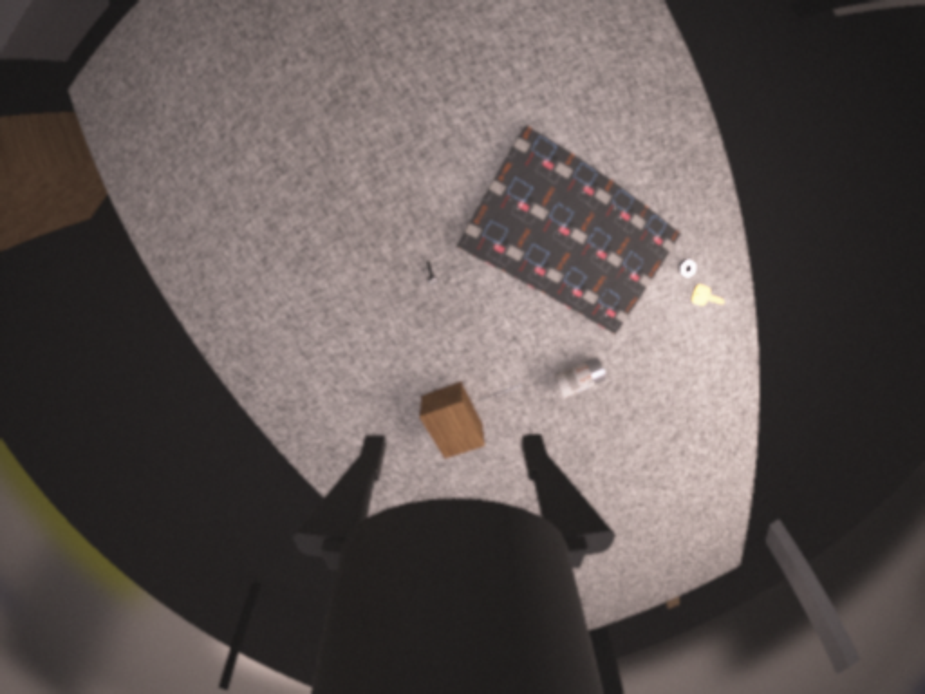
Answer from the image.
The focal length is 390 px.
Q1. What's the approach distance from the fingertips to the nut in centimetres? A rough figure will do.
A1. about 28 cm

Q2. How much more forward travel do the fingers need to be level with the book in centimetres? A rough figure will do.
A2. about 28 cm

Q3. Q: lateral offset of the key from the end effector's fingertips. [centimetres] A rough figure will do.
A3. right: 34 cm

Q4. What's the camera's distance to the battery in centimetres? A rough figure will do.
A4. about 47 cm

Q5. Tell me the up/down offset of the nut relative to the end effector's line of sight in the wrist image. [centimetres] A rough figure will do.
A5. up: 2 cm

